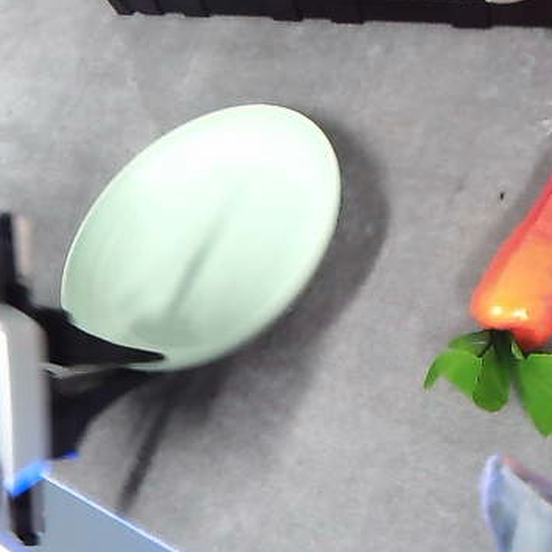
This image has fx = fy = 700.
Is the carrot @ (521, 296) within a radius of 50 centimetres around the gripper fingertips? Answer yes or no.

yes

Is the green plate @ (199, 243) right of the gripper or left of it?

left

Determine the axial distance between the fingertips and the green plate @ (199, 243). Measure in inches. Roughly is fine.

14

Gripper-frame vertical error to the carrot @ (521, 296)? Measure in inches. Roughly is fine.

1 down

